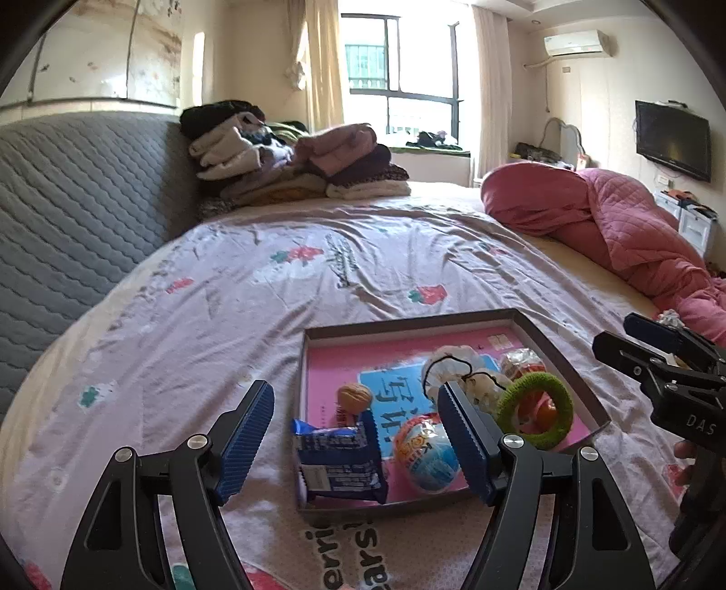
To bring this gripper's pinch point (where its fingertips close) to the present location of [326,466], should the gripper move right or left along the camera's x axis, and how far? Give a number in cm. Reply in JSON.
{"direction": "left", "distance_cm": 2.2}

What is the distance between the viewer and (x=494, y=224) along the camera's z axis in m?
0.692

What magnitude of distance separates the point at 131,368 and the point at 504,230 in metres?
0.860

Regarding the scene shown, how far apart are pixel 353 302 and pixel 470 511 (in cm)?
33.8

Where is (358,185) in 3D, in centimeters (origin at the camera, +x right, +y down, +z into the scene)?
(-0.2, -54.0, 112.2)

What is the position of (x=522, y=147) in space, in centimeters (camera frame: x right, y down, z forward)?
(185.2, -185.9, 237.1)

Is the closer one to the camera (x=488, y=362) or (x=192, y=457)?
(x=192, y=457)

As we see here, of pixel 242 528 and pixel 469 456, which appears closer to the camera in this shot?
pixel 469 456

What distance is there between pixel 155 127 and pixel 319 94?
1.722m

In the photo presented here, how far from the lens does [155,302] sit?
1.445ft

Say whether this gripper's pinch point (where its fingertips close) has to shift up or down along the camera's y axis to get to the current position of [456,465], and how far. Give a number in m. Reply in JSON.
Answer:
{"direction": "down", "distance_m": 0.072}

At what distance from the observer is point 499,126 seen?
87.40 inches

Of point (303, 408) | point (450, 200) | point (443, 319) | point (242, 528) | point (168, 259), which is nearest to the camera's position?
point (242, 528)

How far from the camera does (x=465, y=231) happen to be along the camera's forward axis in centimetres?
66.6

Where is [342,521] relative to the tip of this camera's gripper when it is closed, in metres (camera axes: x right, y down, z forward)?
(-0.012, 0.125, 0.039)

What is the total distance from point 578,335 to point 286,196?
3.831 ft

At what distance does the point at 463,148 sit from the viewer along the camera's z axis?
2.763 m

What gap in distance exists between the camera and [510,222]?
2.537 feet

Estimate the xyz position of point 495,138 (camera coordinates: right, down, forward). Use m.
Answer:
(1.439, -1.828, 2.286)

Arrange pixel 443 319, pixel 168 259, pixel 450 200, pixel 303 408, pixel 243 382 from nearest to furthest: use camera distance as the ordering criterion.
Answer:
pixel 303 408 → pixel 243 382 → pixel 443 319 → pixel 168 259 → pixel 450 200

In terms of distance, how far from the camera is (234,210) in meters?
1.105

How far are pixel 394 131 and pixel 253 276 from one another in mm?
3263

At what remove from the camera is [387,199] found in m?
1.094

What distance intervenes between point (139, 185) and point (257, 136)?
0.650m

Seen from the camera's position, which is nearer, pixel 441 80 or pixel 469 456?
pixel 469 456

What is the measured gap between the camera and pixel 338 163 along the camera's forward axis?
1.055 m

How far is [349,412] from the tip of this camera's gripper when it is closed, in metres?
0.145
